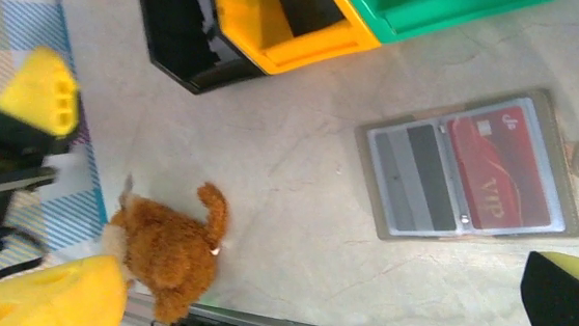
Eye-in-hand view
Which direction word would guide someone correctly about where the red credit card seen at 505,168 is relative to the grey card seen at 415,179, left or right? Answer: right
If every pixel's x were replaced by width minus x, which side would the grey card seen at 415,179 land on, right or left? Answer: left
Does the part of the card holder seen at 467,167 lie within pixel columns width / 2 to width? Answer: yes
